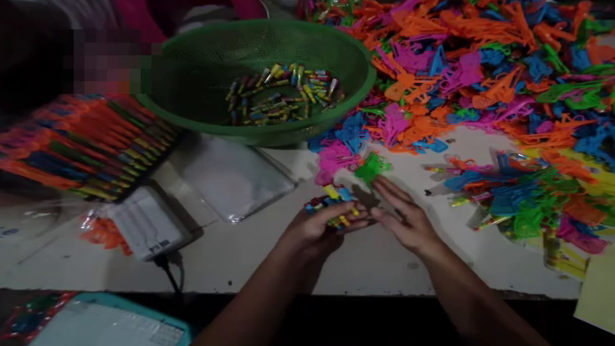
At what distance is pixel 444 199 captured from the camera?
1.268ft

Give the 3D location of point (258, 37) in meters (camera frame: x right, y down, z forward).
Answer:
(-0.102, -0.394, 0.613)

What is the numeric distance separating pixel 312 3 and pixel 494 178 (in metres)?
0.629

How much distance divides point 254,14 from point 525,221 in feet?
2.357

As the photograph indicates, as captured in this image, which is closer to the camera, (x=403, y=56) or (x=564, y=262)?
(x=564, y=262)

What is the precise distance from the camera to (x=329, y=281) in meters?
0.352

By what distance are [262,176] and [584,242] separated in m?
0.491

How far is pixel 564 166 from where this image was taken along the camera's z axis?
0.374m

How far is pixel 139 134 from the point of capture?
1.505 feet

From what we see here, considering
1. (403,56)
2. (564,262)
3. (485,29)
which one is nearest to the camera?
(564,262)

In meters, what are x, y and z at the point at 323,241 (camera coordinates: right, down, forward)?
(0.022, 0.117, 0.338)

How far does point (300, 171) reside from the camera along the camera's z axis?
462 mm

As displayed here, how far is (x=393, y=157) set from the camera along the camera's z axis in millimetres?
448

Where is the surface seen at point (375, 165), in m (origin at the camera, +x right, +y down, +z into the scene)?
(0.117, -0.016, 0.436)

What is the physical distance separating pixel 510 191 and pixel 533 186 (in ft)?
0.104

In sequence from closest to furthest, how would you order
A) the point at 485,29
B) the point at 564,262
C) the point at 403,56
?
the point at 564,262 → the point at 485,29 → the point at 403,56

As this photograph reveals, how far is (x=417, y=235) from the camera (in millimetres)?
299

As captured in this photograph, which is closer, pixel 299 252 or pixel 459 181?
pixel 299 252

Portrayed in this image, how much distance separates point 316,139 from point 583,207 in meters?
0.430

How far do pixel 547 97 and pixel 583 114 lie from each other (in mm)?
108

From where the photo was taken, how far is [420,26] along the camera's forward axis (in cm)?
41.2

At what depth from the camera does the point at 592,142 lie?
1.183 ft

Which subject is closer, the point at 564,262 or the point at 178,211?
the point at 564,262
